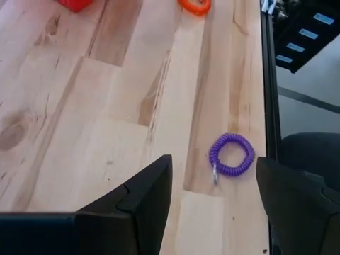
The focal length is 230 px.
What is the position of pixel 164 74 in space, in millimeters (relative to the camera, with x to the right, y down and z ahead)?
(-6, -63, 271)

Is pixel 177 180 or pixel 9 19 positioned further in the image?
pixel 9 19

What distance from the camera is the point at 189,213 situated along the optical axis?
0.211 metres

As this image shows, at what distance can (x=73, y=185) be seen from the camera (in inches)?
7.88

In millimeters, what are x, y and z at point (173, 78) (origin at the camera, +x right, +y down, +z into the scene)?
(4, -58, 271)

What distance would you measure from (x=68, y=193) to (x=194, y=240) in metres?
0.115

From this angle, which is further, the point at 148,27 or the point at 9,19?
the point at 148,27

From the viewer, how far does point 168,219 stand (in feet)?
0.672

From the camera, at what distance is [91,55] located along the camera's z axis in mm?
259

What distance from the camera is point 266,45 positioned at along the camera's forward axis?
1.112 ft

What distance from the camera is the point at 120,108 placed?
24.0 centimetres

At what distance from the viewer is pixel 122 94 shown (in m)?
0.247

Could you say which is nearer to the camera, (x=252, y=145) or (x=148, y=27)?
(x=252, y=145)

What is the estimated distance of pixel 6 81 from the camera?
0.740 feet

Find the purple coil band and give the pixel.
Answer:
(232, 153)

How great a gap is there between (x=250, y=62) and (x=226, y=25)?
0.230 feet

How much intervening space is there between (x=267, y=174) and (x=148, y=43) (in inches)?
9.43

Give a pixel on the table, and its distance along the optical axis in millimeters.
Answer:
(71,128), 221 millimeters
